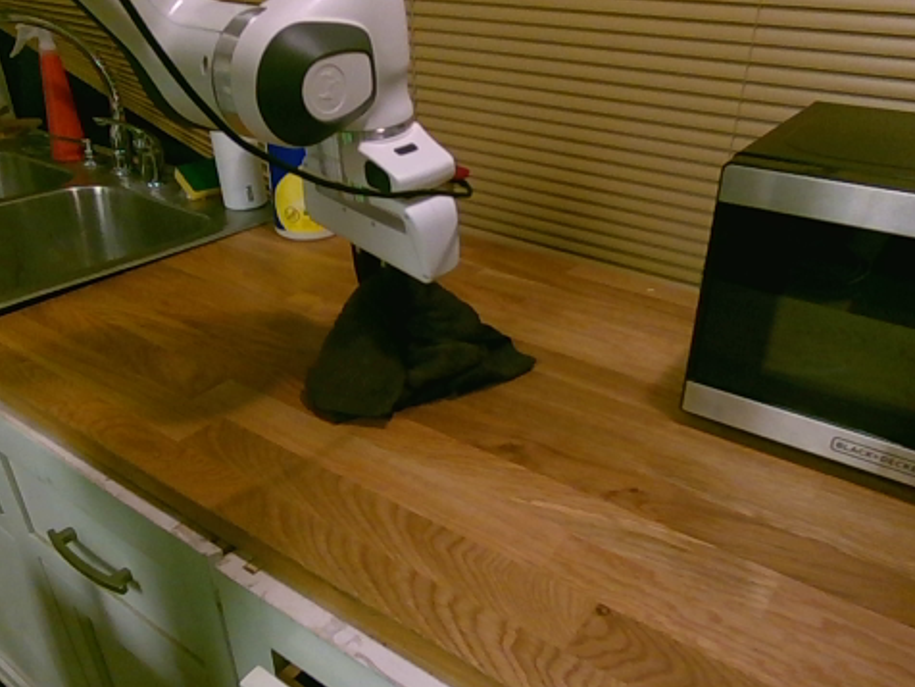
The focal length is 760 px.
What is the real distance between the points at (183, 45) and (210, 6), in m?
0.036
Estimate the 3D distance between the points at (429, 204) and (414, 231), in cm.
2.5
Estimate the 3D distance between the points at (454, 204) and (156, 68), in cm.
24.9
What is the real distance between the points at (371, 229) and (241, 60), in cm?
20.0
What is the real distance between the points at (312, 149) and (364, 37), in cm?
19.7
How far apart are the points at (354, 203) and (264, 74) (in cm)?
19.1
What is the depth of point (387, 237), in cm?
67.2
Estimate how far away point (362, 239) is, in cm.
70.6
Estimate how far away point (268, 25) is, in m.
0.514
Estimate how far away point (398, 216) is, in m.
0.648
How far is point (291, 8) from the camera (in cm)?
52.5
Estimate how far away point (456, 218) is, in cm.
64.3
